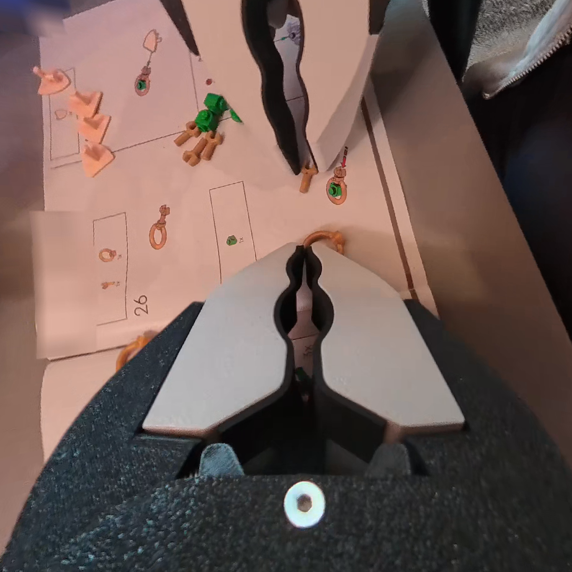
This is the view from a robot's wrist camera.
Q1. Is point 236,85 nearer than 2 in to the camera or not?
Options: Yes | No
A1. No

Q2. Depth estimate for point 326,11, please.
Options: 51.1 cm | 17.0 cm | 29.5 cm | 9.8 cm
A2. 9.8 cm

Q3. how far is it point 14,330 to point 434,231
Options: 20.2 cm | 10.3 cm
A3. 20.2 cm

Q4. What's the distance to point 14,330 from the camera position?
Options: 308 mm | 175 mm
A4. 175 mm

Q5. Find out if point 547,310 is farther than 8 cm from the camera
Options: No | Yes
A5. Yes

